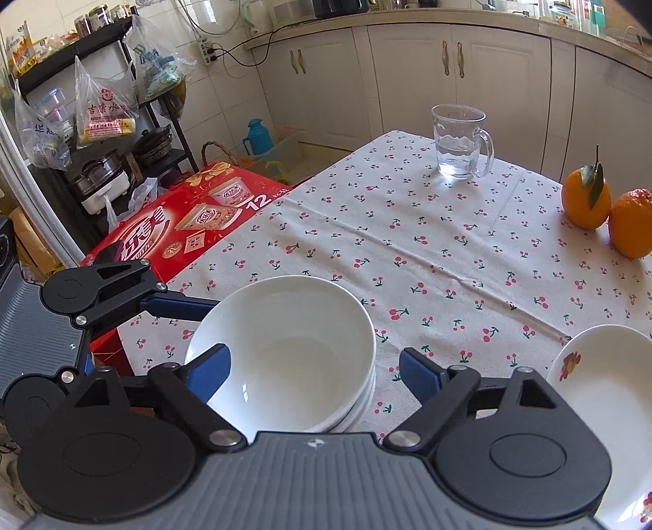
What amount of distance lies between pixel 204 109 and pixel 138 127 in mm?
400

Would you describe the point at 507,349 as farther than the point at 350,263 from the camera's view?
No

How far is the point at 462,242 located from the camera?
0.311 metres

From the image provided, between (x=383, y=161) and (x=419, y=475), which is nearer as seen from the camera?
(x=419, y=475)

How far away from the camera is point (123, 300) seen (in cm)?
16.4

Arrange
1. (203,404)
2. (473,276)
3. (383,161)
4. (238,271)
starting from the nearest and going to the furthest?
(203,404) < (473,276) < (238,271) < (383,161)

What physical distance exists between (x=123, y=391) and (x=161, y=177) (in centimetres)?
161.5

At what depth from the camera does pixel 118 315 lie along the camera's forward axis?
0.161 m

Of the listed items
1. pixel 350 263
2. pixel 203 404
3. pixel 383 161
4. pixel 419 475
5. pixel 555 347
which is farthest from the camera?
pixel 383 161

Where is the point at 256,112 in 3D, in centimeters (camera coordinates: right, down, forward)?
(-37.3, -105.4, 167.8)

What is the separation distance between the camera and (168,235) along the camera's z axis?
0.509 m

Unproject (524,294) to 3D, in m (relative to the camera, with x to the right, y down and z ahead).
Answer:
(0.207, 0.014, 0.250)

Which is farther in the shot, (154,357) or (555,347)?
(154,357)

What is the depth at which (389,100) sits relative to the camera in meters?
1.146

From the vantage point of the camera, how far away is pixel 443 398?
73 millimetres

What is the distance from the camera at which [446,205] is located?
36.1 centimetres

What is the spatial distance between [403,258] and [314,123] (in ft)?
5.055

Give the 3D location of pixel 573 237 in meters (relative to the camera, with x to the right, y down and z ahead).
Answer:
(0.327, -0.055, 0.280)

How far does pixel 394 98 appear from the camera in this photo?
1.120 meters

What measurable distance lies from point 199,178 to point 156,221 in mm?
150

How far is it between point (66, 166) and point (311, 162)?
4.422ft

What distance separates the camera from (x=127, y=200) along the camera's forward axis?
3.464 ft

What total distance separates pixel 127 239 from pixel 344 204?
45.3 cm
